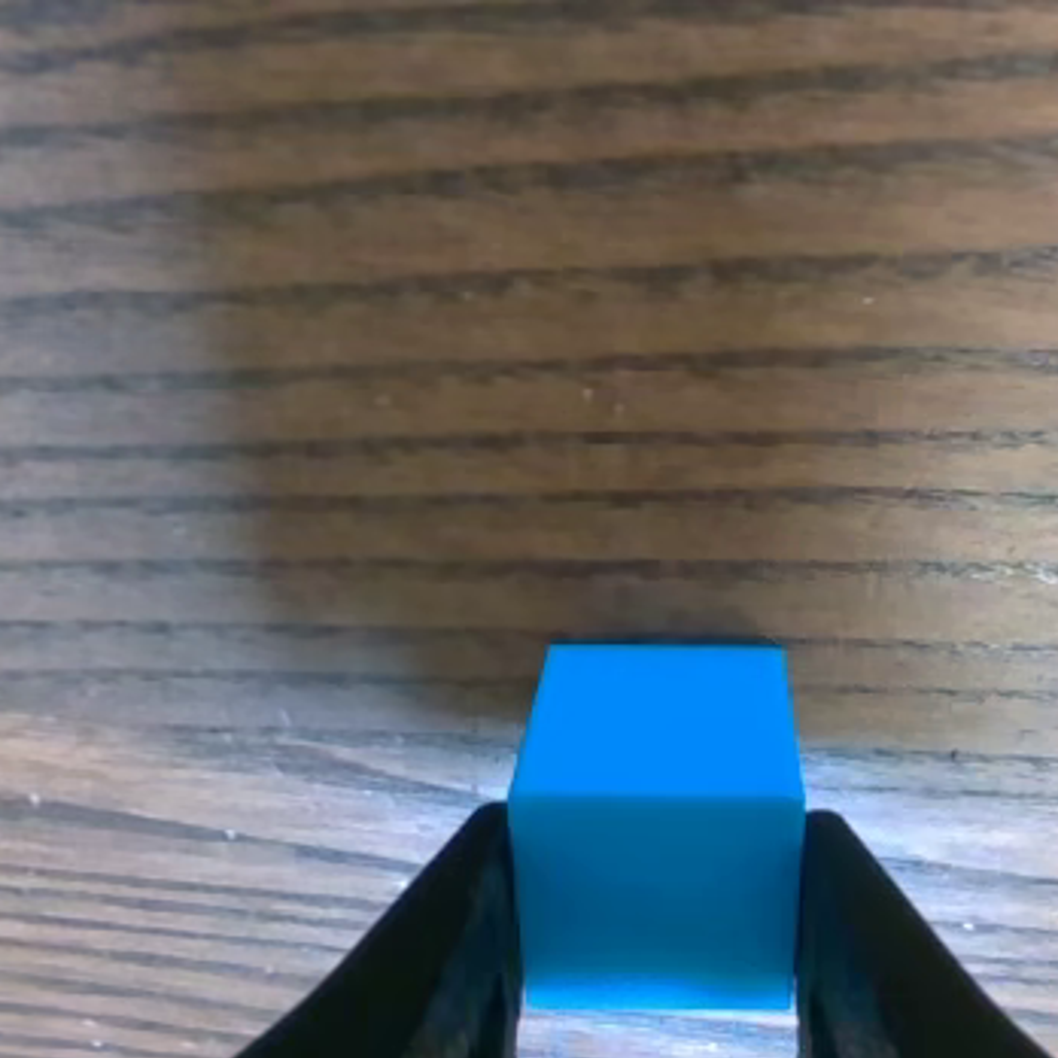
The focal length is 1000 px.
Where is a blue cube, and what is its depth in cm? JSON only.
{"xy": [655, 785], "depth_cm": 8.6}
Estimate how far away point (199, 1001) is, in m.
0.135
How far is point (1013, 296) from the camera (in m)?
0.095
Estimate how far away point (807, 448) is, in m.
0.101
